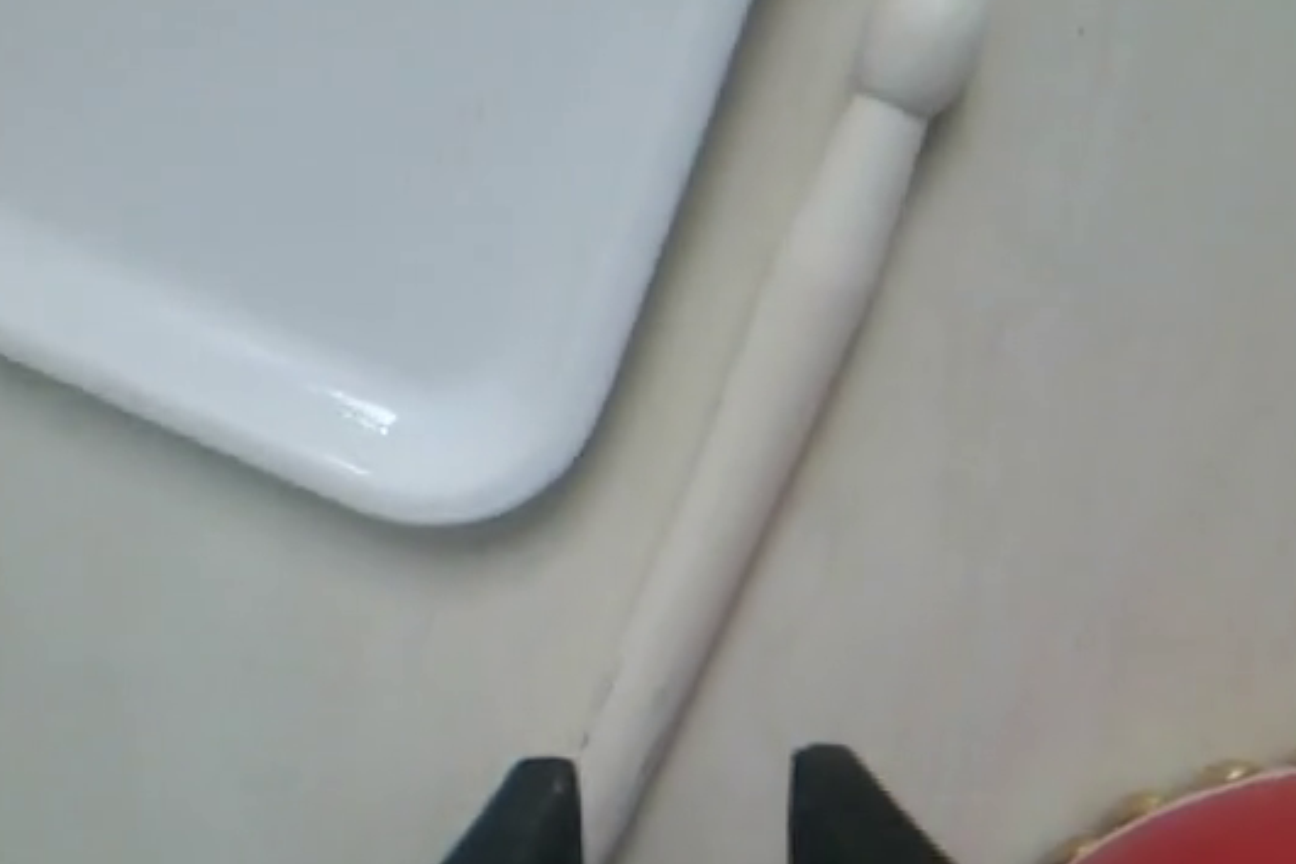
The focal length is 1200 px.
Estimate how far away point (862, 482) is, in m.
0.179
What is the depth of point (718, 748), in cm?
20.4
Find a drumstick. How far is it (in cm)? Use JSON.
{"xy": [926, 25], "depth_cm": 14.8}
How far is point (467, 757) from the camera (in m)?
0.218
